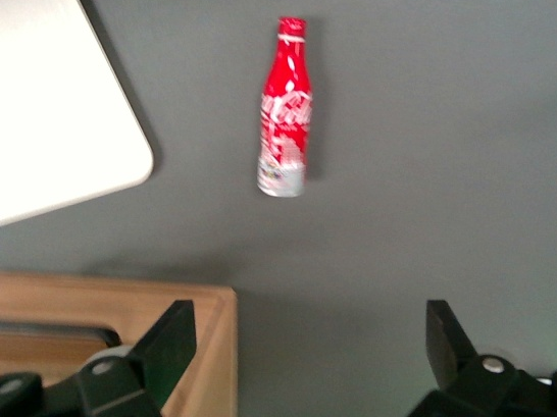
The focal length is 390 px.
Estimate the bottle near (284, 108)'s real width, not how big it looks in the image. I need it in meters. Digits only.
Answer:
0.052
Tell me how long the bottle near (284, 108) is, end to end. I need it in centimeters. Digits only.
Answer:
18.8
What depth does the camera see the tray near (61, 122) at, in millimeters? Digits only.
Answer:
448
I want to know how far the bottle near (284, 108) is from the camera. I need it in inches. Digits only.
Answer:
15.8
